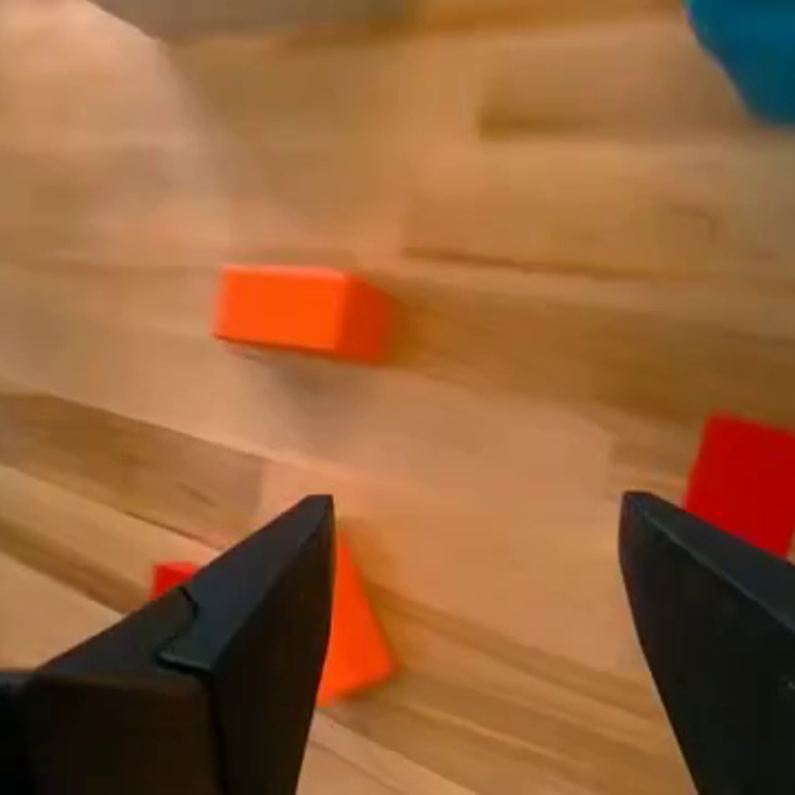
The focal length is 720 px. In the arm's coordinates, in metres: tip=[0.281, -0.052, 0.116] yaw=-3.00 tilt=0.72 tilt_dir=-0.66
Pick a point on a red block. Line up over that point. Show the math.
Red block: at (749, 478)
Where the gripper would land: (676, 509)
Offset right in the picture ≈ 0.021 m
Offset up in the picture ≈ 0.009 m
Picture right, in the arm's axes = (cos(yaw), sin(yaw)) = (cos(-3.00), sin(-3.00)) = (-0.990, -0.141)
Picture up, in the arm's axes = (-sin(yaw), cos(yaw)) = (0.141, -0.990)
Move = offset right × picture right + offset up × picture up = 0.021 × (-0.990, -0.141) + 0.009 × (0.141, -0.990) = (-0.020, -0.012) m
New position = tip + move = (0.281, -0.052) + (-0.020, -0.012) = (0.261, -0.064) m
Distance to move = √((-0.020)² + (-0.012)²) = 0.023 m
Lined up before moving (within 0.02 m)? 0.023 ≥ 0.02, so no
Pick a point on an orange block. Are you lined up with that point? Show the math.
Orange block: at (312, 310)
Where the gripper would land: (676, 509)
Offset right in the picture ≈ -0.114 m
Offset up in the picture ≈ 0.070 m
Picture right, in the arm's axes = (cos(yaw), sin(yaw)) = (cos(-3.00), sin(-3.00)) = (-0.990, -0.141)
Picture up, in the arm's axes = (-sin(yaw), cos(yaw)) = (0.141, -0.990)
Move = offset right × picture right + offset up × picture up = -0.114 × (-0.990, -0.141) + 0.070 × (0.141, -0.990) = (0.123, -0.053) m
New position = tip + move = (0.281, -0.052) + (0.123, -0.053) = (0.404, -0.105) m
Distance to move = √(0.123² + (-0.053)²) = 0.134 m
Lined up (within 0.02 m)? 0.134 ≥ 0.02, so no
